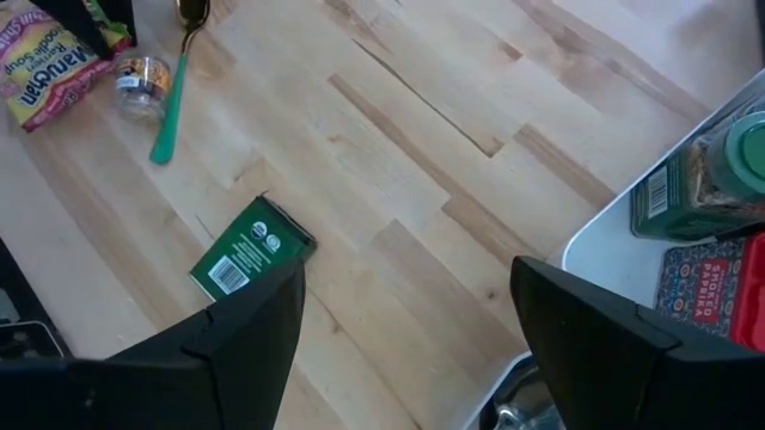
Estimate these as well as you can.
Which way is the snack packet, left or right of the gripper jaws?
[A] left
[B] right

[A]

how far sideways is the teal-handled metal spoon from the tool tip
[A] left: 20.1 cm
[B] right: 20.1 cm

[A]

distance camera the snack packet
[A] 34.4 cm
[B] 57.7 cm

[A]

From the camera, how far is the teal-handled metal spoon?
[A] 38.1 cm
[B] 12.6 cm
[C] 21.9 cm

[A]

